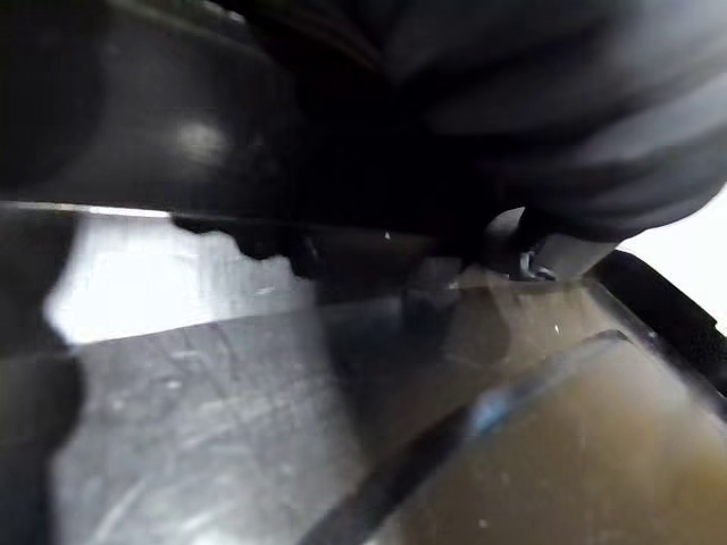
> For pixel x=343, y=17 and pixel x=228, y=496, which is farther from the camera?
Pixel x=343, y=17 lies farther out.
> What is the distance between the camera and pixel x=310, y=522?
About 6.4 cm from the camera.
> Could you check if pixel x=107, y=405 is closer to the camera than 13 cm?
Yes.
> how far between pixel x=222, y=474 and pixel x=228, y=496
About 0.4 cm apart.
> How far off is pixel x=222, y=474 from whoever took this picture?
6.3 cm or so.
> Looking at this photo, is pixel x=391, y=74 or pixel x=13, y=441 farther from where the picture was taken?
Pixel x=391, y=74 is farther.
